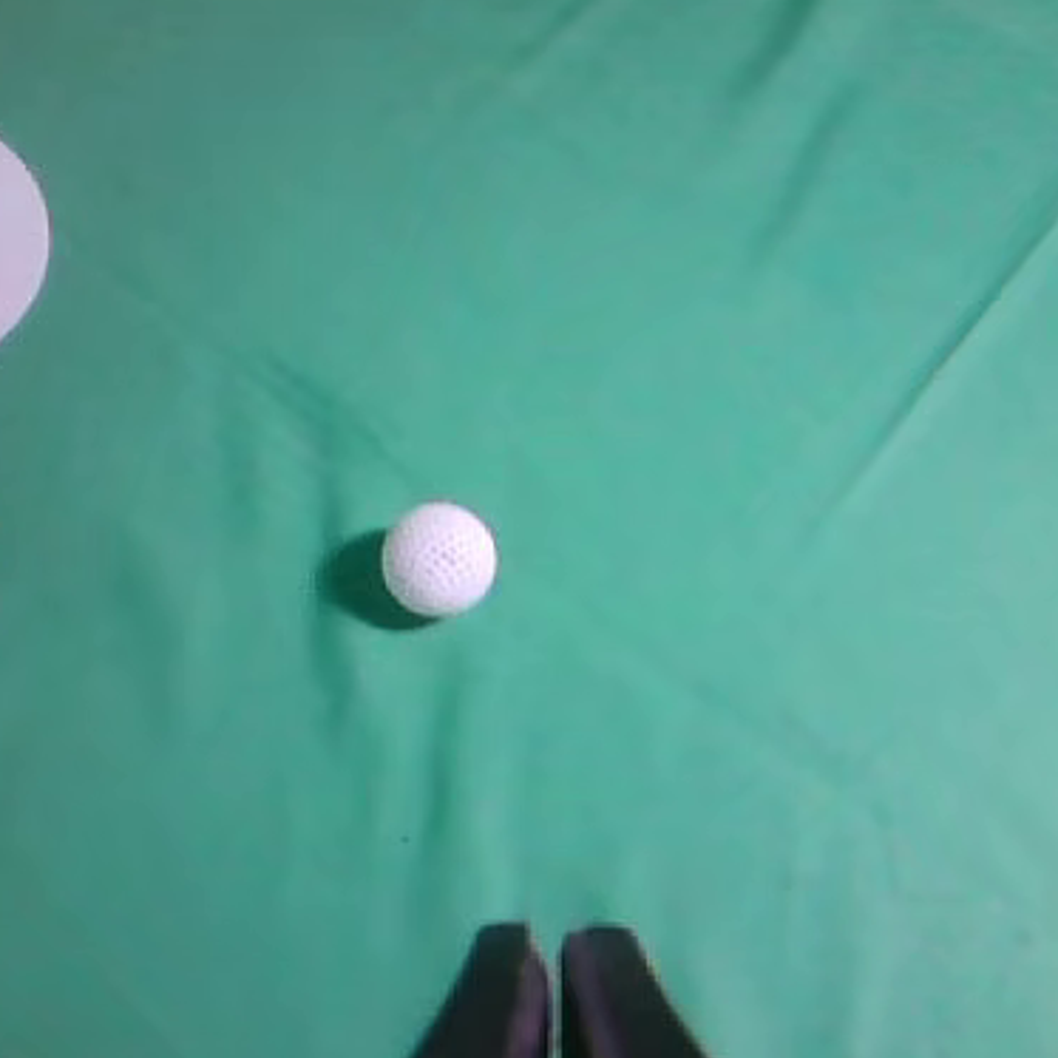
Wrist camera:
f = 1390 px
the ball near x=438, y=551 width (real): 3.8 cm
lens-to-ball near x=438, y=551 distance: 47.8 cm
